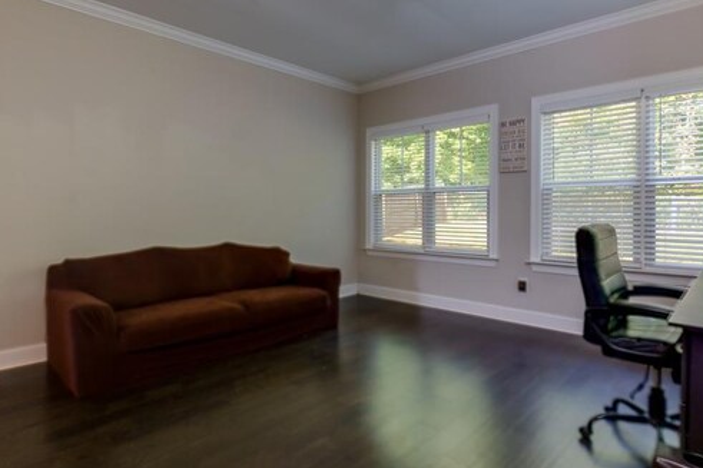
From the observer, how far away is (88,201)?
337cm

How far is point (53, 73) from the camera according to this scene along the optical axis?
319 cm

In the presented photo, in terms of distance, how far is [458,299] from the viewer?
4.60 metres

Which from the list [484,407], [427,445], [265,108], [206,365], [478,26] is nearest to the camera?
[427,445]

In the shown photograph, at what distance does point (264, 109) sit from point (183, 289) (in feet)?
6.88

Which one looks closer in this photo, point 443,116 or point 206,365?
point 206,365

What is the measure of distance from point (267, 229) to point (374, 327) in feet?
5.20

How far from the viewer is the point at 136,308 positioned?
126 inches

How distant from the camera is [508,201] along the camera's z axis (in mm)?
4186

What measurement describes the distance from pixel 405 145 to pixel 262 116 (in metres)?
1.74

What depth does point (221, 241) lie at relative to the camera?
4219mm

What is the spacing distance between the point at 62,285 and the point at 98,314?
74 cm

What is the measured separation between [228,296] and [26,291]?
1430 mm

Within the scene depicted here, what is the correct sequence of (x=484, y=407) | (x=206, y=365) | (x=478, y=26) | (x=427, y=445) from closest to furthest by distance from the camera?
(x=427, y=445), (x=484, y=407), (x=206, y=365), (x=478, y=26)

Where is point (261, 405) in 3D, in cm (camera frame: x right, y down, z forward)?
(-53, 101, 244)

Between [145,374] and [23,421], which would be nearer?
[23,421]

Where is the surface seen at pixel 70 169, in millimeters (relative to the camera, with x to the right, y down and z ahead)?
(-2162, -494, 3278)

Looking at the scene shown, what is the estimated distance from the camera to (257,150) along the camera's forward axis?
14.7ft

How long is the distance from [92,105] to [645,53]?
443 cm

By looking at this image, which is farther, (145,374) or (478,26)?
(478,26)

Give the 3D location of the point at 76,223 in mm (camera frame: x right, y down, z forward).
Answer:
(-2151, -76, 3315)

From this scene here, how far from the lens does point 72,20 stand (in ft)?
10.8

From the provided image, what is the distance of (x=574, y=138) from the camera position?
3796mm
